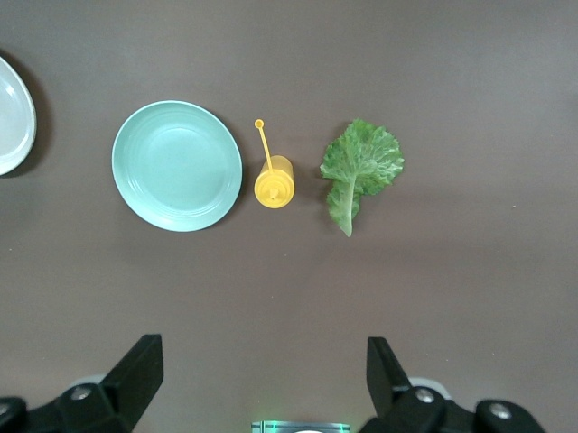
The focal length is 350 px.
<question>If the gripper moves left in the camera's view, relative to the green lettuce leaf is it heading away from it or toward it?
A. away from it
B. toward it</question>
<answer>A</answer>
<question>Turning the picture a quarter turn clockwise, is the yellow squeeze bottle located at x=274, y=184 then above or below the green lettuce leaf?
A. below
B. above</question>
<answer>B</answer>
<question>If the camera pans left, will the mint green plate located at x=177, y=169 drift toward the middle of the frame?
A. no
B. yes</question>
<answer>B</answer>
